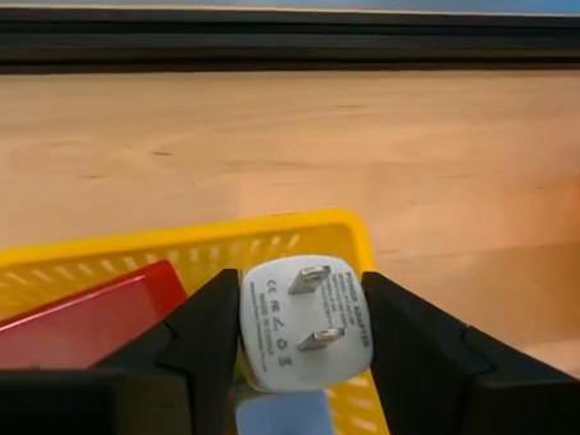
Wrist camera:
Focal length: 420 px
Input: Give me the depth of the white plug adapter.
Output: 9.0 cm.
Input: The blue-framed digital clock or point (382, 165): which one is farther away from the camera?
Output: No blue-framed digital clock visible.
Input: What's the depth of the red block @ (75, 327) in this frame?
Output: 10.3 cm.
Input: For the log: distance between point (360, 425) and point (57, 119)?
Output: 17.7 cm.
